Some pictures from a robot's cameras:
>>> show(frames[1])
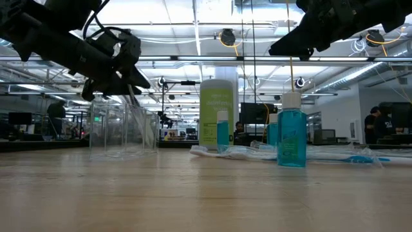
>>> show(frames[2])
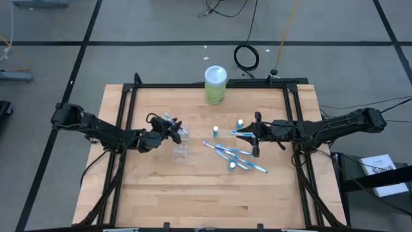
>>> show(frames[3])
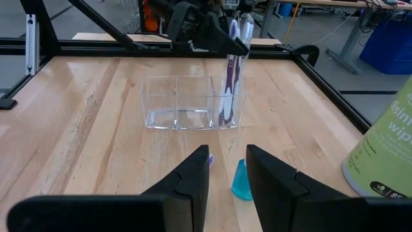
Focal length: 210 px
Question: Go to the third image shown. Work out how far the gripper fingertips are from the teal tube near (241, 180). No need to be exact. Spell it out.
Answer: Eight inches.

